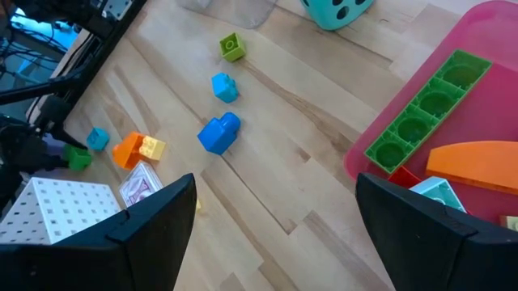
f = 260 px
- Teleop check — nudging the hand 31 centimeters forward, would it still be short of the long green block?
A. Yes B. No
- B. No
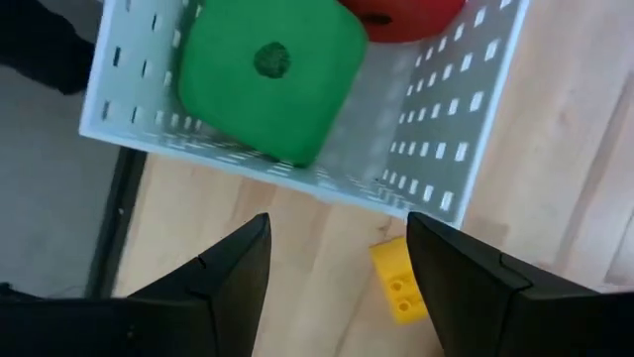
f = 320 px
- Teleop check — nudging the hand 4 centimeters forward, would it still be short of the yellow block?
A. No B. Yes
- B. Yes
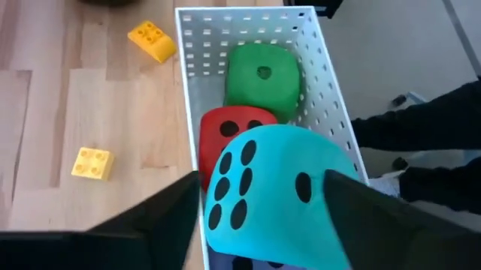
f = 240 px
- Teleop check — nudging the hand 19 centimeters forward, would it still be short of the white tray at pixel [331, 90]?
A. Yes B. No
- B. No
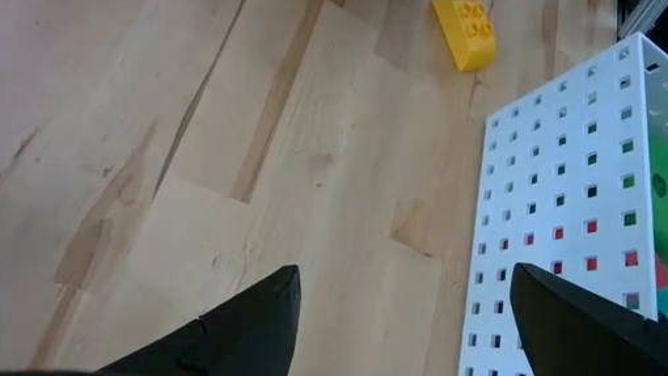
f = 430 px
- Teleop check — nudging the hand 50 centimeters forward, would it still be short of the yellow block?
A. No B. Yes
- A. No
